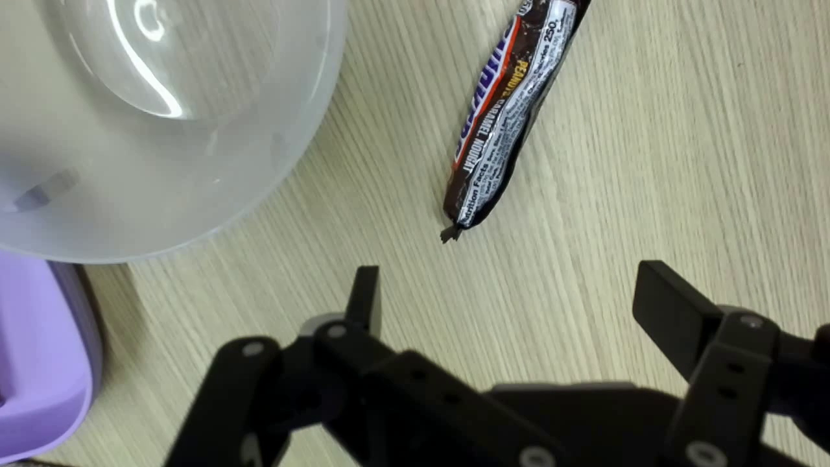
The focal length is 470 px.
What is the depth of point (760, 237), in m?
0.275
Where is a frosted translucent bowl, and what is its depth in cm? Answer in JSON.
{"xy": [213, 213], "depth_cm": 19.3}
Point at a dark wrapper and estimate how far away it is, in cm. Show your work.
Pixel: (500, 124)
Endpoints: (472, 100), (531, 127)
Span in the image = √((531 − 472)² + (127 − 100)²) = 65 px
Actual span ≈ 3.3 cm
Depth = focal length × actual span ÷ span in the image = 470 × 3.3 ÷ 65 = 23.9 cm
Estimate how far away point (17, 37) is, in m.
0.239
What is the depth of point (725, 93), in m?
0.251
